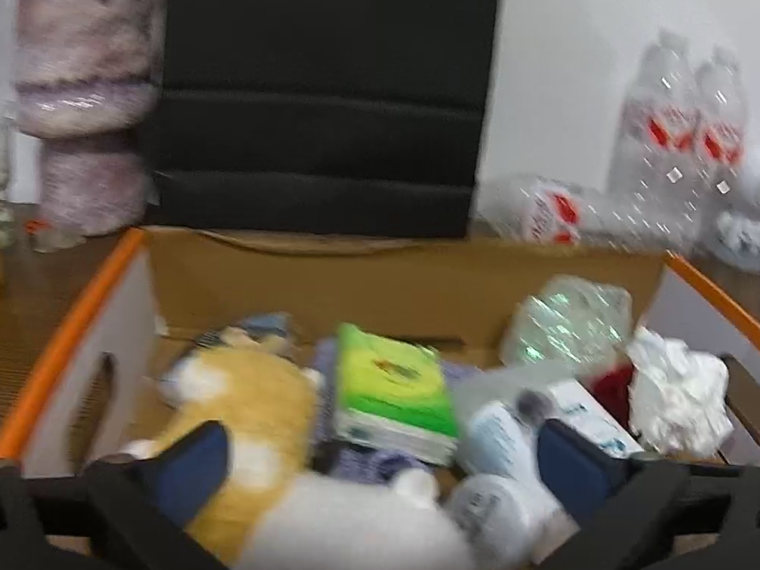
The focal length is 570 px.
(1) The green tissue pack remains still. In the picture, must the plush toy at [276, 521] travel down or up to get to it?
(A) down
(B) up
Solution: B
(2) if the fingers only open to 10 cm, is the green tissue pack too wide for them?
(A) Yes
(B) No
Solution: B
